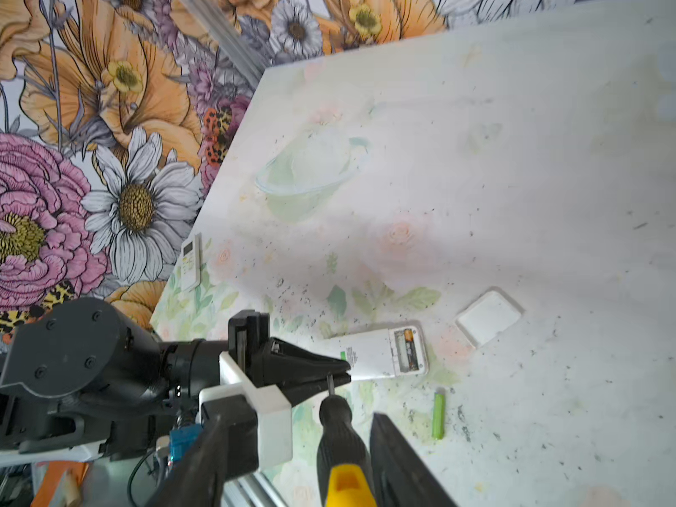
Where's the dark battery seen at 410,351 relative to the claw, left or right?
right
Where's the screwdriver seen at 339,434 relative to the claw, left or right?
right
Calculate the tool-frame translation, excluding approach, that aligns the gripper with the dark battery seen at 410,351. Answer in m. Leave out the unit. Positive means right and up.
0.134, -0.143
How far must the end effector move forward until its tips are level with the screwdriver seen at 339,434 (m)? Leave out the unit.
0.025
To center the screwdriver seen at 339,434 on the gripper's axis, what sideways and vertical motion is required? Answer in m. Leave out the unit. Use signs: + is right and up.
0.021, -0.039
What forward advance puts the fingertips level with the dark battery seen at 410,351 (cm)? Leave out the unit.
19.2
